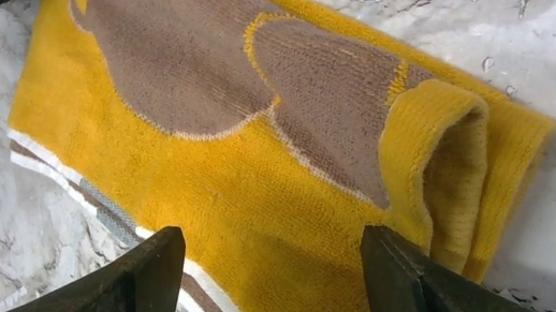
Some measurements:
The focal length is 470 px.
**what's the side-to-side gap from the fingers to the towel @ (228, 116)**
0.7 in left.

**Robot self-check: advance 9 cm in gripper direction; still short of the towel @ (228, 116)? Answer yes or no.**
No.

